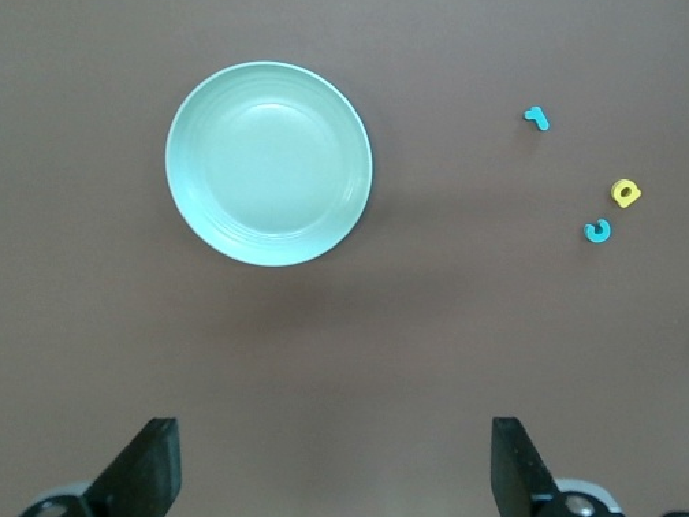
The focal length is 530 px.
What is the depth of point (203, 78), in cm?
51.0
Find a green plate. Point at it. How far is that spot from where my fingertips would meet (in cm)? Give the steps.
Where the fingertips would meet: at (337, 429), depth: about 16.4 cm
Green plate: at (271, 163), depth: about 52.7 cm
Forward = object depth - fingertip depth = 52.7 - 16.4 = 36.3 cm
Right of the fingertips: about -8.8 cm
Down from the fingertips: about -12.7 cm
Distance = sqrt(forward^2 + right^2 + down^2) = sqrt(36.3^2 + (-8.8)^2 + (-12.7)^2) = 39.5 cm
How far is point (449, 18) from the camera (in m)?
0.501
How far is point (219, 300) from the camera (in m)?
0.566
